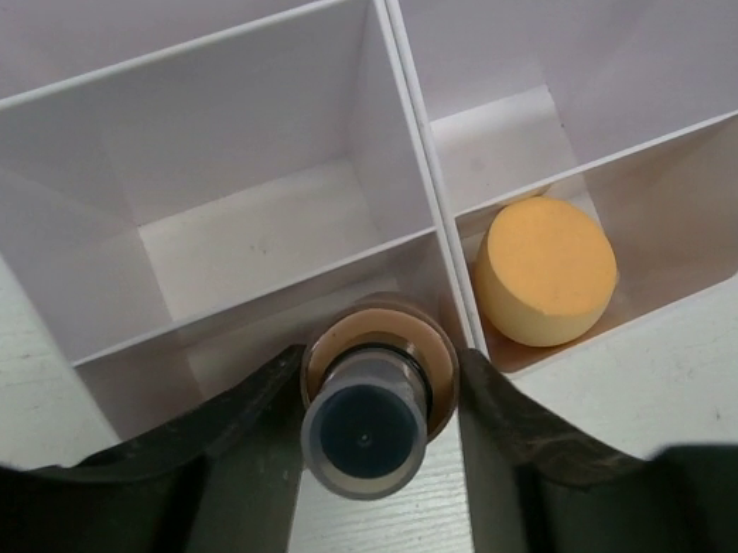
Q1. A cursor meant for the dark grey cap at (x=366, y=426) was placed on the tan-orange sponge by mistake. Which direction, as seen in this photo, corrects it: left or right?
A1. Left

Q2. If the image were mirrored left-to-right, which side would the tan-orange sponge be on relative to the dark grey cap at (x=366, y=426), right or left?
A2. Left

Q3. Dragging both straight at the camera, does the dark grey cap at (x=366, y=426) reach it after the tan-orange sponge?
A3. No

